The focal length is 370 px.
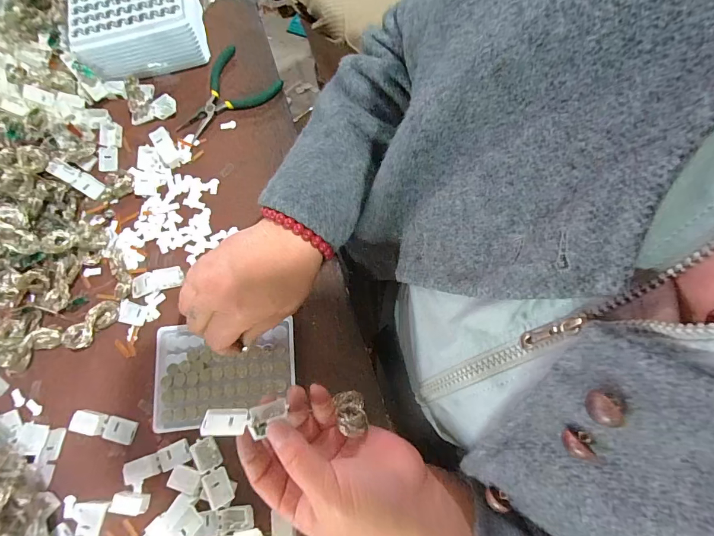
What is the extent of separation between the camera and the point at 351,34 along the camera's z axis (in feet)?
2.68

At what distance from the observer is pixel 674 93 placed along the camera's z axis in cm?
12.9

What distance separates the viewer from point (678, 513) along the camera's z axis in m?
0.14

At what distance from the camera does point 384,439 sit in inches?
10.18

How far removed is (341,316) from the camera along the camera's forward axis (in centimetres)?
36.4

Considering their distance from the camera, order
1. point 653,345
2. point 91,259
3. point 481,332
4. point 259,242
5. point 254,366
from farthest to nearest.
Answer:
point 91,259 > point 254,366 > point 259,242 > point 481,332 > point 653,345

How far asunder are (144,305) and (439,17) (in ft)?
1.16

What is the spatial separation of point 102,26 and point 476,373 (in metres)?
0.50

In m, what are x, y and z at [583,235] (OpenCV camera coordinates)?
(0.090, -0.013, 0.149)

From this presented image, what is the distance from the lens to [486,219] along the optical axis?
0.658 ft

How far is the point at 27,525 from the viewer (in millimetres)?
290

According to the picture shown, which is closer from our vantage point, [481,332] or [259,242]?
[481,332]

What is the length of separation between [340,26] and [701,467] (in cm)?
91.6

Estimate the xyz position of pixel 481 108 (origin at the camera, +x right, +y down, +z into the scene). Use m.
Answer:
(0.064, -0.082, 0.192)

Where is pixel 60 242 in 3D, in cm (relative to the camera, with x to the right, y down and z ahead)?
(-30.1, -2.6, 37.9)

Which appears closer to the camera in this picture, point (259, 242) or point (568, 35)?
point (568, 35)

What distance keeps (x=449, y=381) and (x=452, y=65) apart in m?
0.18

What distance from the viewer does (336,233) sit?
289mm

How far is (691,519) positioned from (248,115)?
0.47 metres

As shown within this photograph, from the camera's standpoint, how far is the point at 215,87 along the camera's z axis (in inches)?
17.31

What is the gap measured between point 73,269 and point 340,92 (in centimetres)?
32.3

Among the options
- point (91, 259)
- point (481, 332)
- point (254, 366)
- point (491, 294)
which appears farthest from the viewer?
point (91, 259)

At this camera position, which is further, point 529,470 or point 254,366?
point 254,366
